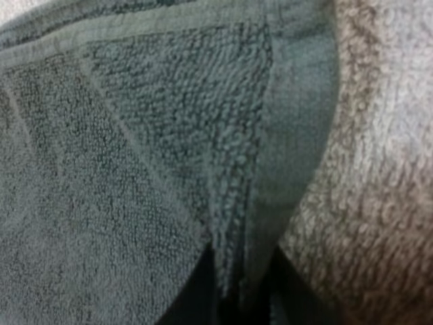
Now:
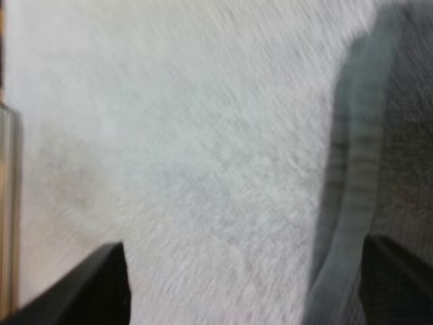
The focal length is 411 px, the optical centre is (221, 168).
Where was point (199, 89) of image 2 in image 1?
out of view
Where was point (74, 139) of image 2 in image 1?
out of view
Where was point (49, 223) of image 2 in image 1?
out of view
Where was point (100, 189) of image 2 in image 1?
out of view
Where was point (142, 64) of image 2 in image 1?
out of view
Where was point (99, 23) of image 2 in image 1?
out of view
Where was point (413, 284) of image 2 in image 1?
on the gripper
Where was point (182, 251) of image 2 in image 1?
out of view
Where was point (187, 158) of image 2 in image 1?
out of view
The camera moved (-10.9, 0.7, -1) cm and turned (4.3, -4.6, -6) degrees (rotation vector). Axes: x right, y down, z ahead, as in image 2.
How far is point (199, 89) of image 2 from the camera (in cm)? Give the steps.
In image 1: out of view, so can't triangulate
Depth ≈ 25.7 cm
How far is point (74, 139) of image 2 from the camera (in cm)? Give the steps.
In image 1: out of view, so can't triangulate
Depth ≈ 39.3 cm
